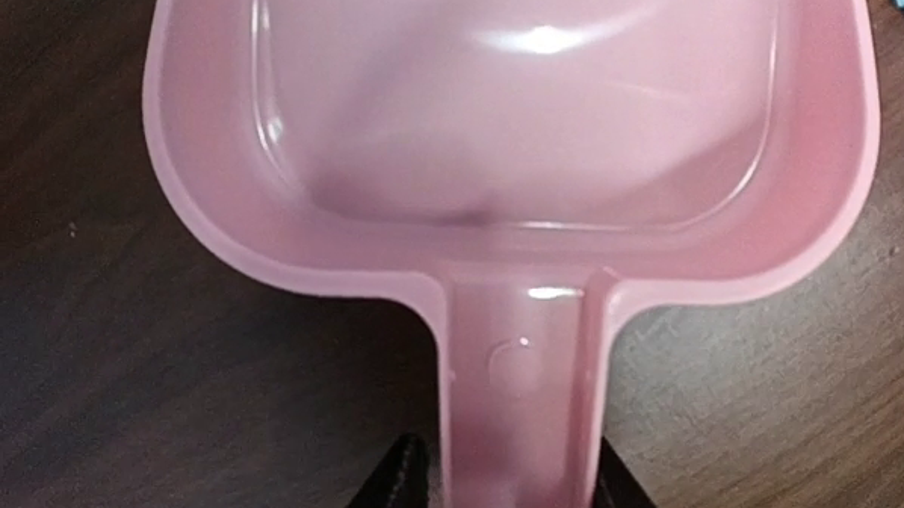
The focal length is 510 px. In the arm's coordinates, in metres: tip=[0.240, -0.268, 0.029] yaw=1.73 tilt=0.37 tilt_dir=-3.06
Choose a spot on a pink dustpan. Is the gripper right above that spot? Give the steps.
Pink dustpan: at (525, 80)
Spot straight below the gripper: (502, 459)
Error right in the picture ≈ 0.005 m
Error up in the picture ≈ 0.076 m
Picture right, in the arm's axes = (cos(yaw), sin(yaw)) = (cos(1.73), sin(1.73)) = (-0.159, 0.987)
Picture up, in the arm's axes = (-sin(yaw), cos(yaw)) = (-0.987, -0.159)
Move = error right × picture right + error up × picture up = 0.005 × (-0.159, 0.987) + 0.076 × (-0.987, -0.159) = (-0.076, -0.007) m
Target = tip + move = (0.240, -0.268) + (-0.076, -0.007) = (0.164, -0.275) m
Length of the move = √((-0.076)² + (-0.007)²) = 0.076 m
Lined up (within 0.02 m)? 0.076 ≥ 0.02, so no
